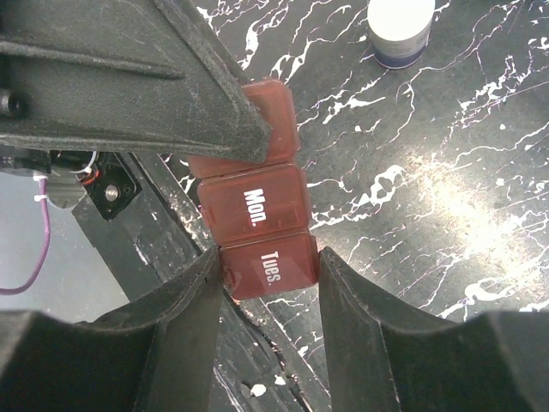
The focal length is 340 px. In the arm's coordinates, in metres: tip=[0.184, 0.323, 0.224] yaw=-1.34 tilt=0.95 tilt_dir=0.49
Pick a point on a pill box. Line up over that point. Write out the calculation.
Pill box: at (255, 210)
Where the gripper would land: (271, 254)
Error right in the image ~ 0.002 m
Error up in the image ~ 0.019 m
Image right, in the arm's axes = (cos(yaw), sin(yaw)) = (cos(-1.34), sin(-1.34)) = (0.229, -0.973)
Image up, in the arm's axes = (-sin(yaw), cos(yaw)) = (0.973, 0.229)
Move = error right * image right + error up * image up = 0.002 * (0.229, -0.973) + 0.019 * (0.973, 0.229) = (0.019, 0.002) m
Goal = tip + move = (0.184, 0.323) + (0.019, 0.002) = (0.203, 0.325) m
Length of the move = sqrt(0.019**2 + 0.002**2) = 0.019 m
Lined up before moving (within 0.02 m)? 0.019 < 0.02, so yes
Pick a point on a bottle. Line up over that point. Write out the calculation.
Bottle: at (401, 30)
Where the gripper would land: (271, 254)
Error right in the image ~ 0.057 m
Error up in the image ~ 0.165 m
Image right, in the arm's axes = (cos(yaw), sin(yaw)) = (cos(-1.34), sin(-1.34)) = (0.229, -0.973)
Image up, in the arm's axes = (-sin(yaw), cos(yaw)) = (0.973, 0.229)
Move = error right * image right + error up * image up = 0.057 * (0.229, -0.973) + 0.165 * (0.973, 0.229) = (0.174, -0.018) m
Goal = tip + move = (0.184, 0.323) + (0.174, -0.018) = (0.358, 0.305) m
Length of the move = sqrt(0.174**2 + (-0.018)**2) = 0.175 m
Lined up before moving (within 0.02 m)? 0.175 >= 0.02, so no
